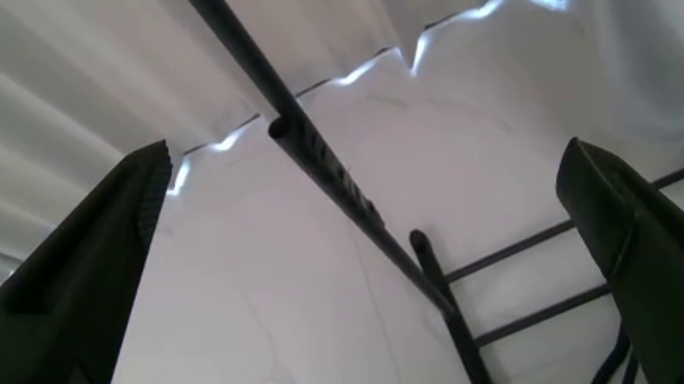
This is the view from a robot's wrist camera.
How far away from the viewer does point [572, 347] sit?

98 centimeters

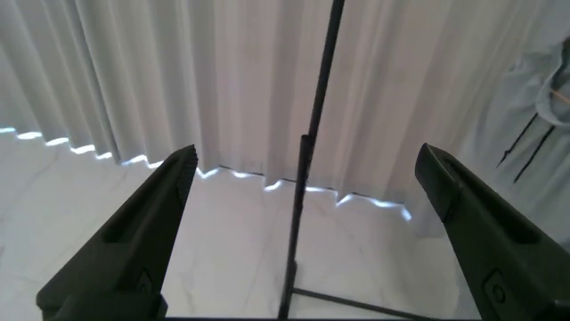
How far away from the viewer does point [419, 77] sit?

122 centimeters

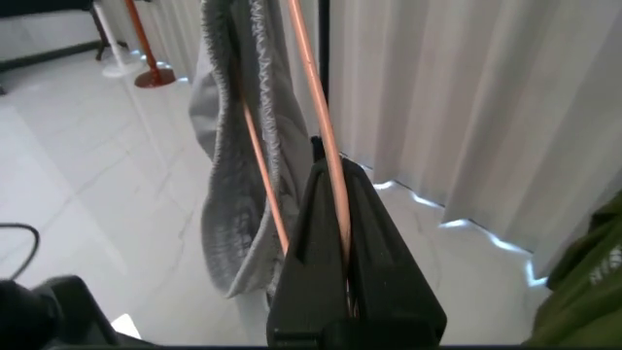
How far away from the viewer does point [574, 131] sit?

97 centimeters

